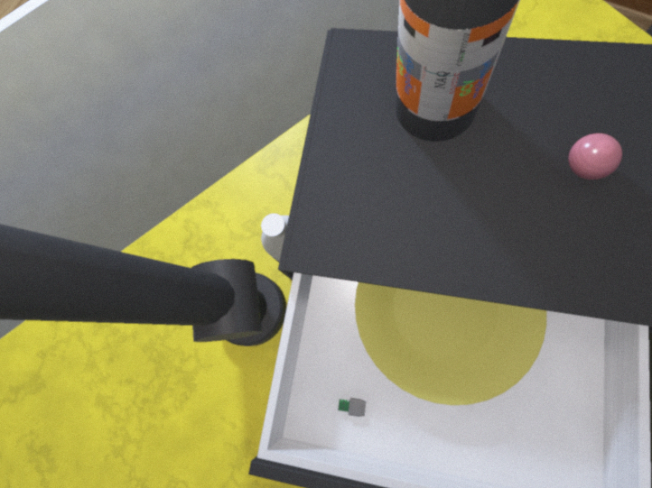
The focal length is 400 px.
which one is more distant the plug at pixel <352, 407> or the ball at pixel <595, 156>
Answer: the plug
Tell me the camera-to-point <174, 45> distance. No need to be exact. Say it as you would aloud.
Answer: eight hundred fifteen millimetres
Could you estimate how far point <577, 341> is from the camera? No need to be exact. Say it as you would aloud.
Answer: four hundred thirty-three millimetres
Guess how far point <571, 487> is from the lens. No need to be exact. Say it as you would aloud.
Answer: three hundred ninety-nine millimetres
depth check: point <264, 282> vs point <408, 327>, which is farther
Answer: point <264, 282>
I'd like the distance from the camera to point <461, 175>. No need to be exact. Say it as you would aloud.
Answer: four hundred twelve millimetres
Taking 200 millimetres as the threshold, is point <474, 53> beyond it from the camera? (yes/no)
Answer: yes
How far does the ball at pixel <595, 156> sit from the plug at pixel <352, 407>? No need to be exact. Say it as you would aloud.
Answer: three hundred forty-eight millimetres
